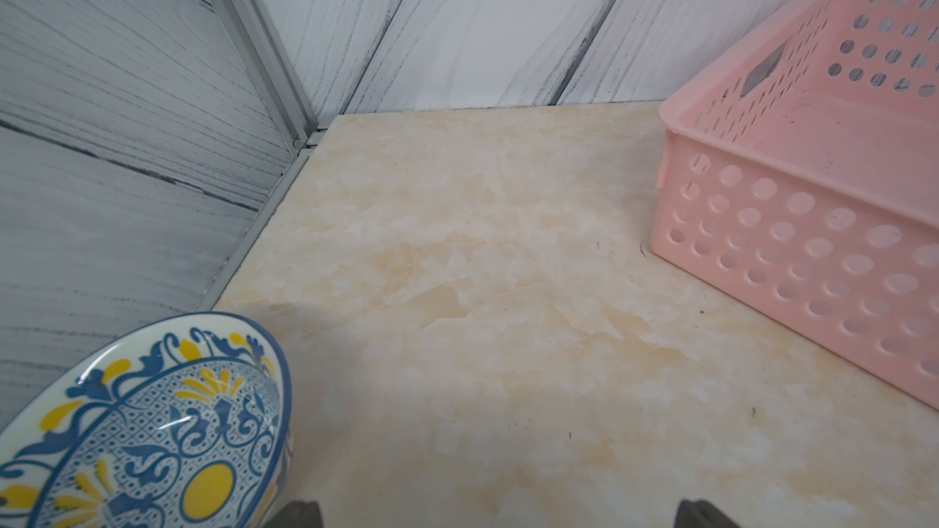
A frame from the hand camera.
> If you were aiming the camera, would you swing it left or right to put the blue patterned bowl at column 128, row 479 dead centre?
left
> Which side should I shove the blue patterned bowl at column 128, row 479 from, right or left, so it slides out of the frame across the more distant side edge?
left
